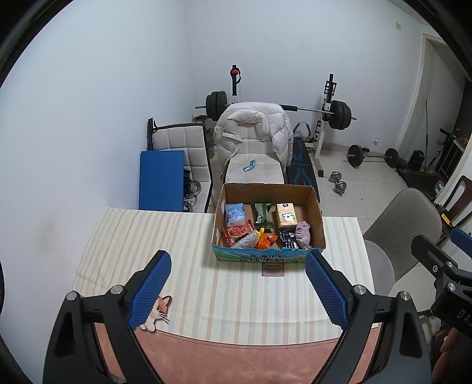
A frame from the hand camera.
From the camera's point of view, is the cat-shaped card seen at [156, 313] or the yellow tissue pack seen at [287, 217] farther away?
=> yellow tissue pack
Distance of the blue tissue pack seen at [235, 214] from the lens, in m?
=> 0.614
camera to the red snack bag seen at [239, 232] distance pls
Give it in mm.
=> 596
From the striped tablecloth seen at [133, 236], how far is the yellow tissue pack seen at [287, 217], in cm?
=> 60.0
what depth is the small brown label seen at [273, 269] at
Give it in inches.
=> 21.6
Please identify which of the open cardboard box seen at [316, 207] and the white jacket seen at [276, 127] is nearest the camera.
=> open cardboard box
